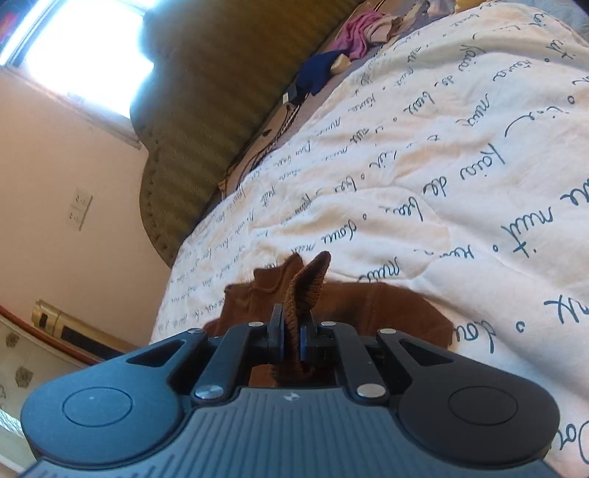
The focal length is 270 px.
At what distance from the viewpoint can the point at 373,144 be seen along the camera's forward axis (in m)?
0.273

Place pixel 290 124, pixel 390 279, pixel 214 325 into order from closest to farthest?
pixel 390 279, pixel 214 325, pixel 290 124

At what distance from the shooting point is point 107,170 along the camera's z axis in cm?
94.7

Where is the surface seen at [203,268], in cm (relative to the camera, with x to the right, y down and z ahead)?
(-18.9, 4.2, 55.4)

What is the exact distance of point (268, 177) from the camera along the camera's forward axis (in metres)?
0.429

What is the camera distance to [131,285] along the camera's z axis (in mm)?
1091

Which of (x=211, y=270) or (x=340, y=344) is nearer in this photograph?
(x=340, y=344)

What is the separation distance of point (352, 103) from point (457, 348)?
1.114 ft

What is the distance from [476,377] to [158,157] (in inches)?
46.27

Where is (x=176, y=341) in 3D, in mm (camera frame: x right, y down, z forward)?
(-38, 30, 81)

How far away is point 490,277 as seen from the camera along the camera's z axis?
0.118 meters

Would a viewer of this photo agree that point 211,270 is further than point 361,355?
Yes

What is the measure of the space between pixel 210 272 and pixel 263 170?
224 millimetres

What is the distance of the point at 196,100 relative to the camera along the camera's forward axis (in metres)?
0.959

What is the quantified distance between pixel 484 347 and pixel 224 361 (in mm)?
130

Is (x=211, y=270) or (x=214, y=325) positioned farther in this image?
(x=211, y=270)

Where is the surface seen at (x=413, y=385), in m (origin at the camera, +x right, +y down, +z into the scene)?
(0.029, 0.033, 0.056)

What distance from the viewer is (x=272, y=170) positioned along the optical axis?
1.416ft

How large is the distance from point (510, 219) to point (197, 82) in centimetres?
117.6

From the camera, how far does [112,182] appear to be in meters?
0.968

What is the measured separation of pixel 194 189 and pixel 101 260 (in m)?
0.546

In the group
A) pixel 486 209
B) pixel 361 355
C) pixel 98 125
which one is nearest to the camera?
pixel 361 355

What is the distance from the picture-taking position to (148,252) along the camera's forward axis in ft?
3.598
